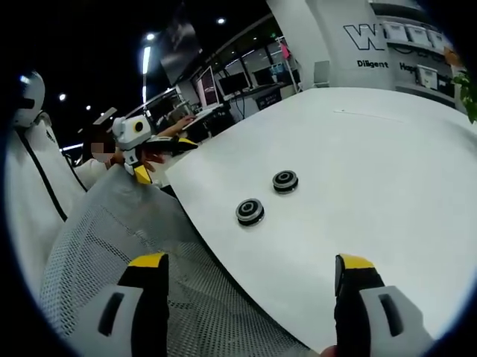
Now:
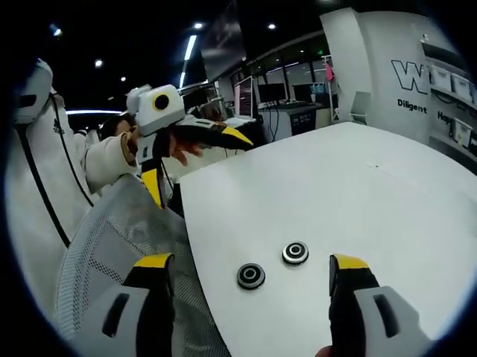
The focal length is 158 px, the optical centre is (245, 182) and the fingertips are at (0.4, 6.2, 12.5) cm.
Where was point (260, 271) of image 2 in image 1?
[257, 202]
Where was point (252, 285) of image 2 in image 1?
[252, 217]
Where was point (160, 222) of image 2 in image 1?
[153, 203]
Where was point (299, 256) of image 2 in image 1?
[289, 180]
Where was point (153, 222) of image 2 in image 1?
[145, 202]
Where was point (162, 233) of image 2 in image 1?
[156, 210]
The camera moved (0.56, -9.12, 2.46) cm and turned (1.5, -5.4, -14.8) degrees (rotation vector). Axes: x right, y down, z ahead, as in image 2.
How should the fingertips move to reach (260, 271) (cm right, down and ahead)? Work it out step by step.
Match in image 1: (257, 202)
Lens distortion: too large to triangulate
Depth by eye ~ 21.0 cm
Right of the camera ~ 2.3 cm
Down from the camera ~ 13.3 cm
Offset = (right, down, depth) - fingertips = (2.3, 13.3, 21.0) - (0.4, 6.2, 12.5) = (1.9, 7.1, 8.5) cm
Between the fingers? no
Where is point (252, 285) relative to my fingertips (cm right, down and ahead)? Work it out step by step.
Match in image 1: (252, 217)
Lens distortion: too large to triangulate
Depth by eye ~ 19.2 cm
Right of the camera ~ 1.1 cm
Down from the camera ~ 14.9 cm
Offset = (right, down, depth) - fingertips = (1.1, 14.9, 19.2) - (0.4, 6.2, 12.5) = (0.7, 8.7, 6.7) cm
Between the fingers? no
